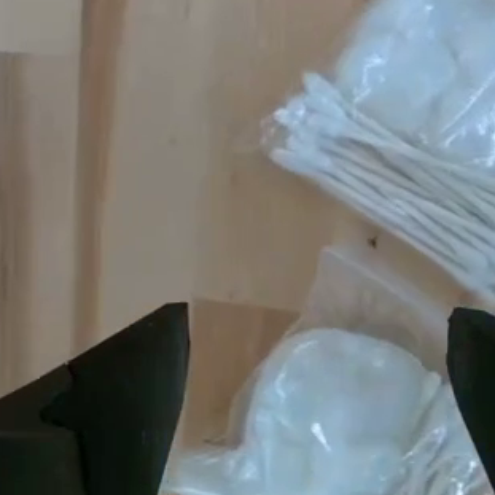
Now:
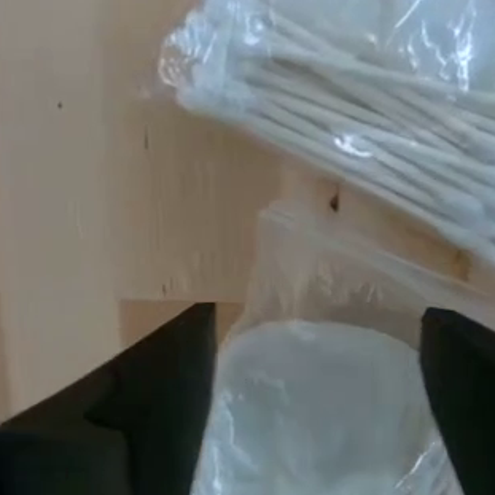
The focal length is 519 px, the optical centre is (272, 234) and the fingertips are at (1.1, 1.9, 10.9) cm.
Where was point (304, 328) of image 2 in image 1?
[343, 336]
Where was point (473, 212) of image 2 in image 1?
[479, 264]
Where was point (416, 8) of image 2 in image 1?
[457, 119]
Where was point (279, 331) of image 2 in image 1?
[324, 336]
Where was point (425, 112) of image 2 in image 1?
[453, 189]
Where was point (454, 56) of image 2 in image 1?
[480, 154]
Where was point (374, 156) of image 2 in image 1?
[411, 215]
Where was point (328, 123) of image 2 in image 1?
[380, 187]
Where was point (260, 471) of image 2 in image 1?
[300, 438]
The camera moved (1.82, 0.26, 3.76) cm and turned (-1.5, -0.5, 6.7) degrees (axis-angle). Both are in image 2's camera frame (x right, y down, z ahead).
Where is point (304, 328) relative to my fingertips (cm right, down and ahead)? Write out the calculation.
Match in image 1: (343, 336)
Lens distortion: small
With the camera's turn undone = (343, 336) rotated by (1.5, 0.5, -6.7) degrees = (358, 313)
Disparity in x = 358 - 304 = 54 px
Pixels from centre = 358 - 272 = 86 px
Depth = (focal length × move right - pixels from centre × move ahead) / disparity = (519 × 1.82 - 86 × 3.76) / 54 = (944.58 - 323.36) / 54 = 621.22 / 54 = 11.5 cm
Right of the camera = (x - centre x) × depth / focal length = (304 - 272) × 11.5 / 519 = 0.7 cm
Down from the camera = (y - centre y) × depth / focal length = (328 - 234) × 11.5 / 519 = 2.1 cm
Offset = (right, down, depth) - fingertips = (0.7, 2.1, 11.5) - (1.1, 1.9, 10.9) = (-0.4, 0.2, 0.6) cm
If I closed now, would that point be between the fingertips? yes
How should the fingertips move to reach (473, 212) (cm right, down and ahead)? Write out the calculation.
Match in image 1: (479, 264)
Lens distortion: small
With the camera's turn undone = (479, 264) rotated by (1.5, 0.5, -6.7) degrees = (485, 226)
Disparity in y = 226 - 212 = 14 px
Pixels from centre = 226 - 234 = -8 px
Depth = (focal length × move down - pixels from centre × move ahead) / disparity = (519 × 0.26 - (-8) × 3.76) / 14 = (134.94 - (-30.08)) / 14 = 165.02 / 14 = 11.8 cm
Right of the camera = (x - centre x) × depth / focal length = (473 - 272) × 11.8 / 519 = 4.6 cm
Down from the camera = (y - centre y) × depth / focal length = (212 - 234) × 11.8 / 519 = -0.5 cm
Offset = (right, down, depth) - fingertips = (4.6, -0.5, 11.8) - (1.1, 1.9, 10.9) = (3.5, -2.4, 0.9) cm
If I closed now, would that point be between the fingertips? no
